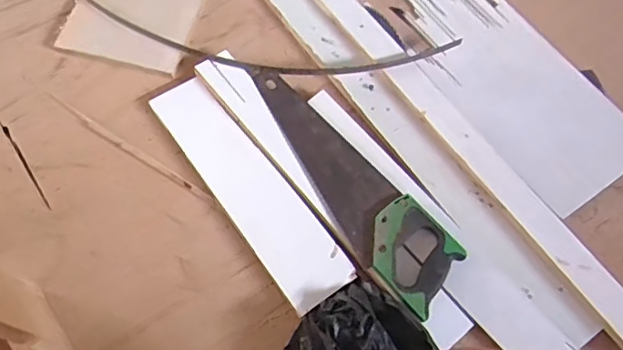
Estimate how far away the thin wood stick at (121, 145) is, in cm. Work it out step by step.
Opposite edges: (50, 96), (212, 199)
Real span ≈ 29.9 cm
Span in the image = √((212 − 50)² + (199 − 96)²) = 192 px
Focal length ≈ 550 px
Depth = focal length × real span ÷ span in the image = 550 × 29.9 ÷ 192 = 85.7 cm
